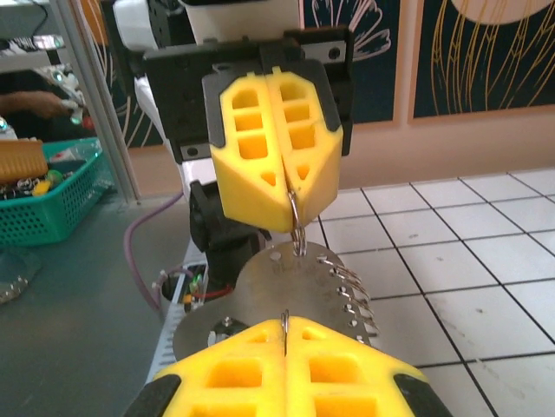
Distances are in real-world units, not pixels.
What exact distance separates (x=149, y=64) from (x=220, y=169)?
6.3 centimetres

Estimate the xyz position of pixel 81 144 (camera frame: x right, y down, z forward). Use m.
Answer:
(-0.465, -0.160, 0.806)

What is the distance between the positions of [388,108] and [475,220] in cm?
28.2

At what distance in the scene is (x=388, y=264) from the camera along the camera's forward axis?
1.590 ft

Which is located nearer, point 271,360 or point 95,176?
point 271,360

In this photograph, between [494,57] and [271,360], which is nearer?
[271,360]

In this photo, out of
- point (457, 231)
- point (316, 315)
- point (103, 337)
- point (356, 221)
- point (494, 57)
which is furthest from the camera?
point (494, 57)

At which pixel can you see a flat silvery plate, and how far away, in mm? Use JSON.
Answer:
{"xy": [282, 291], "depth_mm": 125}

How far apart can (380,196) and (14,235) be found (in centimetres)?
66.6

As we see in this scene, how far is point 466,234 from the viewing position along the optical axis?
1.731 feet

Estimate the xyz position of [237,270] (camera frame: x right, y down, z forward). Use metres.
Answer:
(-0.051, 0.075, 0.440)

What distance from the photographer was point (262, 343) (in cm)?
7.6

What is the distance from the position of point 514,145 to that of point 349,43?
29.43 inches

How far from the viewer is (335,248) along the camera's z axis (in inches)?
20.82

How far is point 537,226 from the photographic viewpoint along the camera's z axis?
0.527 m

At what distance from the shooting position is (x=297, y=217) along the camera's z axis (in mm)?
117

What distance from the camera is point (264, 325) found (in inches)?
3.35

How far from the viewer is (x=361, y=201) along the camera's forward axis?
650 mm

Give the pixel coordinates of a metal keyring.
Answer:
(297, 234)
